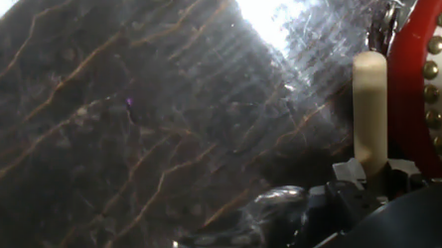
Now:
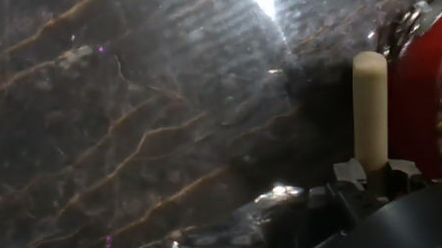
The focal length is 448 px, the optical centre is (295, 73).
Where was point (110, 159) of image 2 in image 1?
[135, 203]
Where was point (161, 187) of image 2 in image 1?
[186, 223]
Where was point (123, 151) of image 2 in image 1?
[146, 193]
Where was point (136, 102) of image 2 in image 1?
[150, 145]
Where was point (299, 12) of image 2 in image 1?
[287, 31]
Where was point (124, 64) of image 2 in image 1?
[133, 111]
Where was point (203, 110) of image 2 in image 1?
[213, 141]
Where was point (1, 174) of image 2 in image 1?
[39, 234]
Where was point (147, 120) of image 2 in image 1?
[163, 160]
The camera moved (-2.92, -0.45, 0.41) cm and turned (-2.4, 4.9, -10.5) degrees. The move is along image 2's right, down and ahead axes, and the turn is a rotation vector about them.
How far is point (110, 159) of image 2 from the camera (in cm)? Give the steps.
Match in image 1: (135, 203)
Lens distortion: small
Without the rotation = (135, 203) rotated by (2.4, -4.9, 10.5) degrees = (72, 152)
Shift in x = 72 - 110 = -38 px
Pixels from centre = 72 - 295 = -223 px
Depth = (focal length · move right - pixels from centre · move ahead) / shift = (448 · (-2.92) - (-223) · 0.41) / (-38) = (-1308.16 - (-91.43)) / (-38) = -1216.73 / (-38) = 32.0 cm
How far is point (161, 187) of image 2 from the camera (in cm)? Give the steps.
Match in image 1: (186, 223)
Lens distortion: small
Without the rotation = (186, 223) rotated by (2.4, -4.9, 10.5) degrees = (122, 180)
Shift in x = 122 - 161 = -39 px
Pixels from centre = 122 - 295 = -173 px
Depth = (focal length · move right - pixels from centre · move ahead) / shift = (448 · (-2.92) - (-173) · 0.41) / (-39) = (-1308.16 - (-70.93)) / (-39) = -1237.23 / (-39) = 31.7 cm
